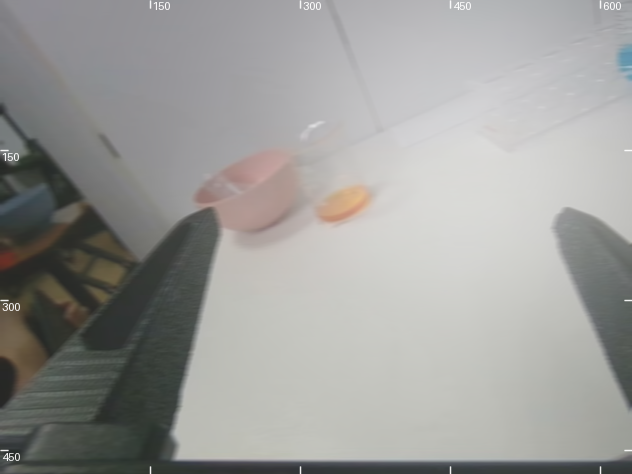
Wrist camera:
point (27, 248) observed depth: 1258mm
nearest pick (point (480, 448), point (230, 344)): point (480, 448)
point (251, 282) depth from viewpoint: 496mm
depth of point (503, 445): 231mm
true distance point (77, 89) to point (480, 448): 683mm
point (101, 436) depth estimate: 63mm
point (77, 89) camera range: 639mm
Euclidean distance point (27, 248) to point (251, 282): 1056mm
